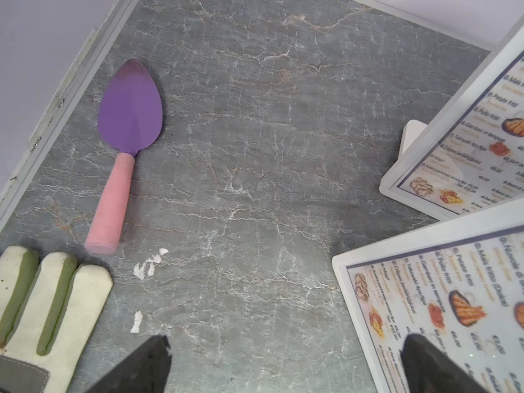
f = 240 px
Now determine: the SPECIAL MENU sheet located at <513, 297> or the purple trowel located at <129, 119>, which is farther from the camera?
The farther one is the purple trowel.
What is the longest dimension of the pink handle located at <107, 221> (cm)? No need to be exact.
Around 10 cm long.
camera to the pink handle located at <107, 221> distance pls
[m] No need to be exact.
The pink handle located at <107, 221> sits about 0.23 m away.
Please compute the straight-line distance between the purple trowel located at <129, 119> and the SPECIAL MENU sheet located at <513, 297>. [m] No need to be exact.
About 0.37 m apart.
